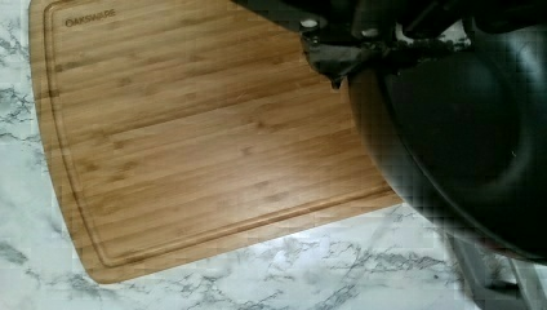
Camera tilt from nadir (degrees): 6
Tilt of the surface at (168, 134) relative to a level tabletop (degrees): 1
